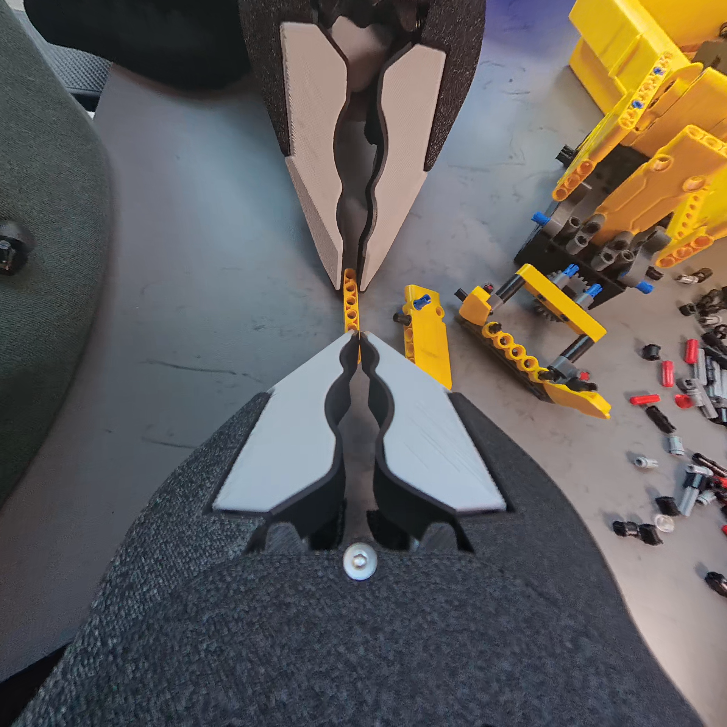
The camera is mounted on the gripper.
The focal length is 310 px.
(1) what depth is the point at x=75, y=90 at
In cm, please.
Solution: 20.5cm
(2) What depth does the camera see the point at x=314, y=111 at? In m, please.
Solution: 0.124m
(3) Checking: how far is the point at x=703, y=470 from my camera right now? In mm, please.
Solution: 164mm
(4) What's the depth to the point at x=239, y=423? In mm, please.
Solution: 84mm
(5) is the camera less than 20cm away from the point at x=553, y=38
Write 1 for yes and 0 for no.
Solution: 0
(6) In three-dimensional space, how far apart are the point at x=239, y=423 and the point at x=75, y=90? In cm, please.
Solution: 28.2cm
